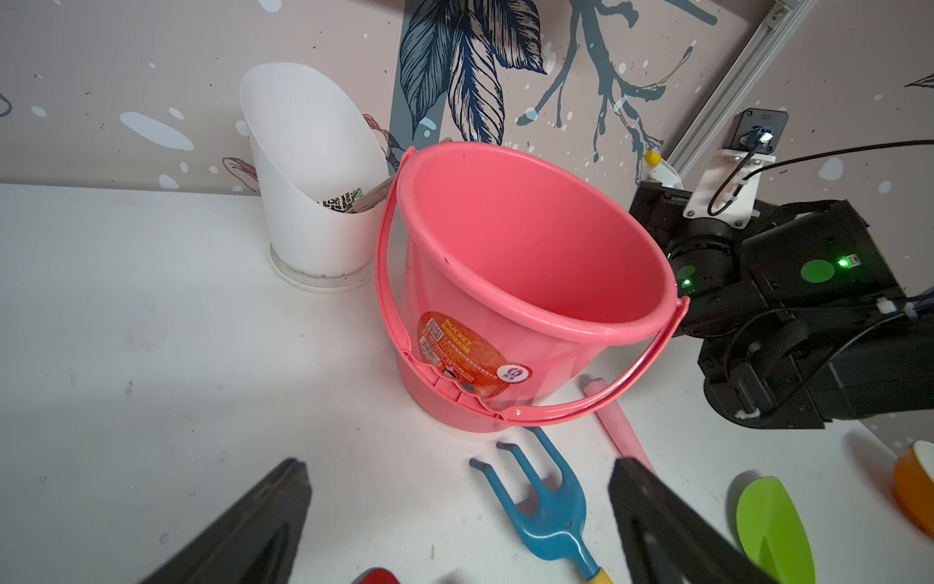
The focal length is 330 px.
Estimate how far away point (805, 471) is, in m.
0.396
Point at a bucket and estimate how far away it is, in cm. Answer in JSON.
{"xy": [588, 272], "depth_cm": 31.6}
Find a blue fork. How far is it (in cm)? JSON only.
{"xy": [549, 530], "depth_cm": 24.9}
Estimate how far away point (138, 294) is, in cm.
30.0
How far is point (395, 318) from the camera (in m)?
0.248
